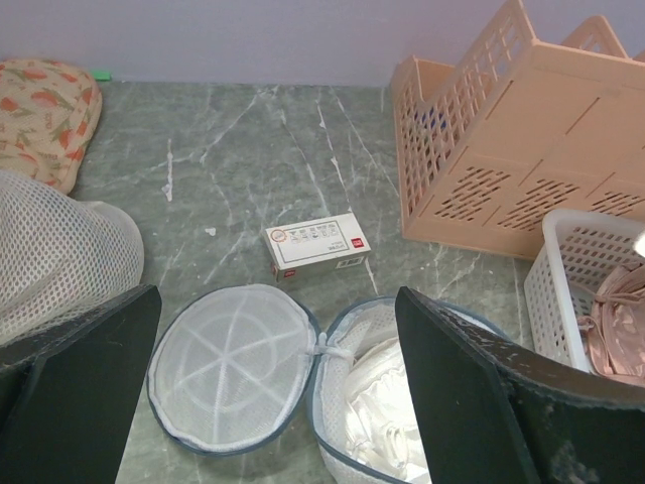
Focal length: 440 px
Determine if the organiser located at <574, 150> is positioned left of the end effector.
No
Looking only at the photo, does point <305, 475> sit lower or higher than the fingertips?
Lower
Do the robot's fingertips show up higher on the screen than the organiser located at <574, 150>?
No
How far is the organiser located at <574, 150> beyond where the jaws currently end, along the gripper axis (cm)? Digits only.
25.4
